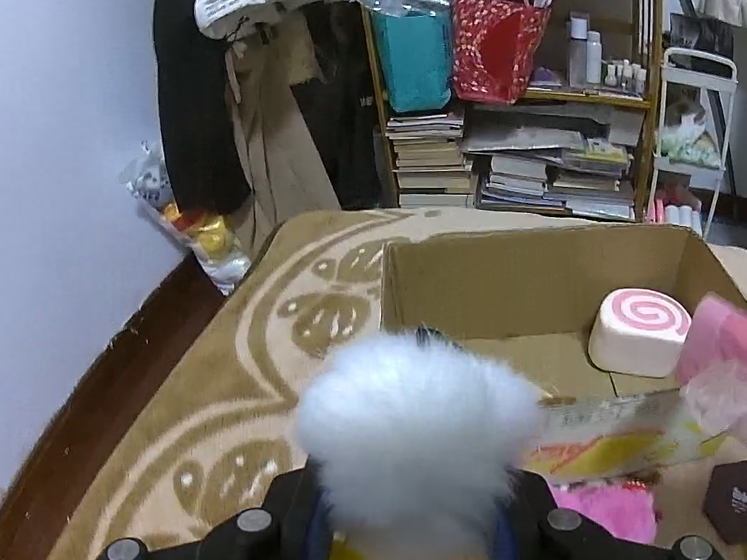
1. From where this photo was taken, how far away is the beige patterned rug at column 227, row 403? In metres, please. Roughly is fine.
The distance between the lens and the beige patterned rug at column 227, row 403 is 0.38 metres.
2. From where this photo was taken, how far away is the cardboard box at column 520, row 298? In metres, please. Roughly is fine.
The distance between the lens and the cardboard box at column 520, row 298 is 0.34 metres.
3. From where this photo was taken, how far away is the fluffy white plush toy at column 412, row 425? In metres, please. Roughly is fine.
The distance between the lens and the fluffy white plush toy at column 412, row 425 is 0.08 metres.
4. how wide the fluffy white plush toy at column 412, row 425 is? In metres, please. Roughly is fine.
Edge to edge, the fluffy white plush toy at column 412, row 425 spans 0.05 metres.
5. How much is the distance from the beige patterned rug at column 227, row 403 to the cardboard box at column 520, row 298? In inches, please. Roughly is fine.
The Euclidean distance from the beige patterned rug at column 227, row 403 to the cardboard box at column 520, row 298 measures 11 inches.
